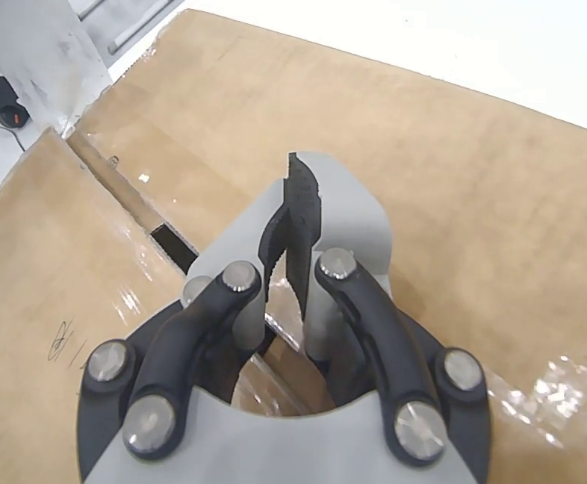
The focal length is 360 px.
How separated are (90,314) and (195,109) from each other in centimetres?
10.9

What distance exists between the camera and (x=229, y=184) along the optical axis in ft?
0.516

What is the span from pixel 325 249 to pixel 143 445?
0.181ft

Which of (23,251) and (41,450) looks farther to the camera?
(23,251)

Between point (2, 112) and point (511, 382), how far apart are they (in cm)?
233.1

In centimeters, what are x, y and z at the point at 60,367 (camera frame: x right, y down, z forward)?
(-9.8, 5.2, 15.5)

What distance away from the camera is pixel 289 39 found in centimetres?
17.7

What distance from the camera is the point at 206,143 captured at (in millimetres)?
172

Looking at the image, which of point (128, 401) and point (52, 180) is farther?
point (52, 180)

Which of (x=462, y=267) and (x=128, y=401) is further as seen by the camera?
(x=462, y=267)

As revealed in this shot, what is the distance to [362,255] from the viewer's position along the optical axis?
9.6 centimetres

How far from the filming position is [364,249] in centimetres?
9.5

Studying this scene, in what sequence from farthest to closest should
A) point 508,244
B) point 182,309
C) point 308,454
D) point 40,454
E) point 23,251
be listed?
point 23,251 → point 40,454 → point 508,244 → point 182,309 → point 308,454

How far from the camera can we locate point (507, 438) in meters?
0.096

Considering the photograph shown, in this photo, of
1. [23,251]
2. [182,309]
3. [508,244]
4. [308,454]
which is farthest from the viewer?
[23,251]

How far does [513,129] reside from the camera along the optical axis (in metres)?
0.118

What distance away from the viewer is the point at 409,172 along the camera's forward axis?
0.420ft

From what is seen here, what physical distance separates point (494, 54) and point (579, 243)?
0.955 ft

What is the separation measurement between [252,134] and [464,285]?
108mm

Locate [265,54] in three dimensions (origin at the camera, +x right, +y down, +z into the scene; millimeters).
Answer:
(-17, -99, 179)

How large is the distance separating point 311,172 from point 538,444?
91mm

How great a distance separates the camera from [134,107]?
0.668 ft

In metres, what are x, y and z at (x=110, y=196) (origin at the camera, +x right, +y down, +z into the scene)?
(-0.094, -0.022, 0.180)
